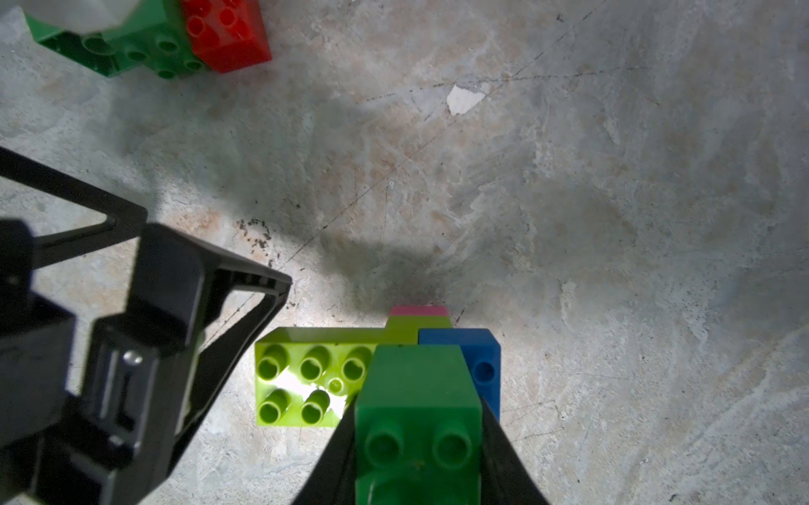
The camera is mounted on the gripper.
What's the camera depth reading for the blue brick at (478, 344)? Tell me briefly.
Answer: 113 mm from the camera.
Hey, is the dark green lego brick at (99, 64) within 100 mm of your fingertips right now?
Answer: No.
Q: in the tool frame, how should the end effector translate to align with the blue brick at (478, 344)? Answer in a sentence.
Answer: Translate 26 mm to the right and 6 mm up.
